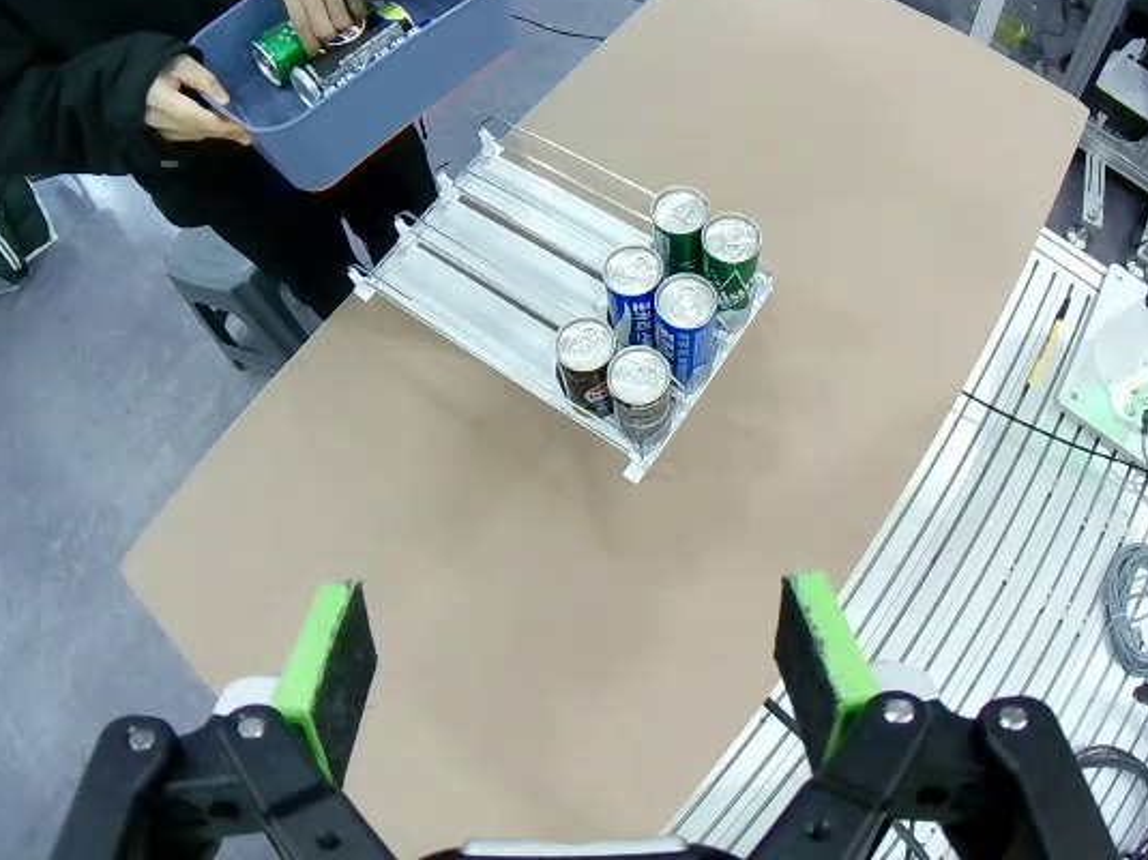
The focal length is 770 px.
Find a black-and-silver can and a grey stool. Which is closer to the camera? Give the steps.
Black-and-silver can: at (638, 376), depth ≈ 62.3 cm
Grey stool: at (222, 286), depth ≈ 144.9 cm
Comparison: 62.3 < 144.9
Answer: black-and-silver can
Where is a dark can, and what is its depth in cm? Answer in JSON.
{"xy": [584, 344], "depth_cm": 64.1}
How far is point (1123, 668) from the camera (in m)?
0.676
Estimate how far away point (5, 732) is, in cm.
145.6
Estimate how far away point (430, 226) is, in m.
0.855
